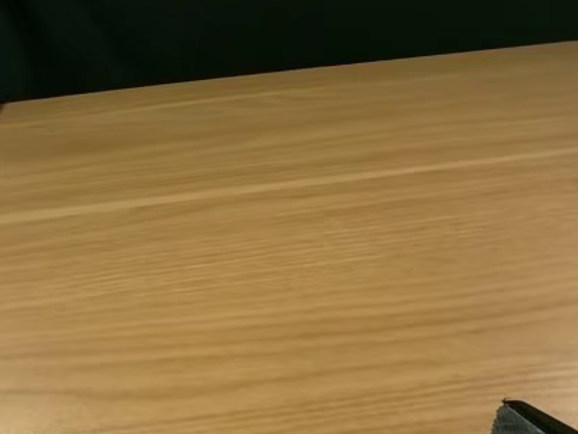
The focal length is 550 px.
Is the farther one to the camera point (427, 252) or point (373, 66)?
point (373, 66)

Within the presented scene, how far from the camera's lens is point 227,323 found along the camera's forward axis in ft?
1.000

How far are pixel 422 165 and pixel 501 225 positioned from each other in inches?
3.44

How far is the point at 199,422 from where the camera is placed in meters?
0.253

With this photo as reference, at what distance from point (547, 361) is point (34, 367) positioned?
0.266 m

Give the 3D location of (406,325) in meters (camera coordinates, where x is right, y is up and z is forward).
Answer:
(0.063, -0.059, 0.304)

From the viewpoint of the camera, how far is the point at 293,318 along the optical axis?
308mm

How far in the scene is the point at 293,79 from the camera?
59.2 centimetres

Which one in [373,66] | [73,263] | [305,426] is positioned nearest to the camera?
[305,426]

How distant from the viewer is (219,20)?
663mm

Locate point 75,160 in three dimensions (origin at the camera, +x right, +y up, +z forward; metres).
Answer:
(-0.187, 0.049, 0.460)

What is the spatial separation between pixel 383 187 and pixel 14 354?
0.275 metres

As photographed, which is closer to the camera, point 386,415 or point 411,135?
point 386,415

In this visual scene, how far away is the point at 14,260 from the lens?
0.351 metres

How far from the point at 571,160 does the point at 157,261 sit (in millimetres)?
322

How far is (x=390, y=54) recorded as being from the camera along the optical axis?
71.8 cm

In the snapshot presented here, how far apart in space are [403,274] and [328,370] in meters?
0.086

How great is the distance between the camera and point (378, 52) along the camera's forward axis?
0.715 meters

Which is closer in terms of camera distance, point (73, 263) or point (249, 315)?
point (249, 315)

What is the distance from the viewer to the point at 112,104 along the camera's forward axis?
553mm

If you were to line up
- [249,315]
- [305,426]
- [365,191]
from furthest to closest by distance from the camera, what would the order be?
[365,191] → [249,315] → [305,426]

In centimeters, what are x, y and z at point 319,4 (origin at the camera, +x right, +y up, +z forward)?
(3.5, 25.6, 67.2)

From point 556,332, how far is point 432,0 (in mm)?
507
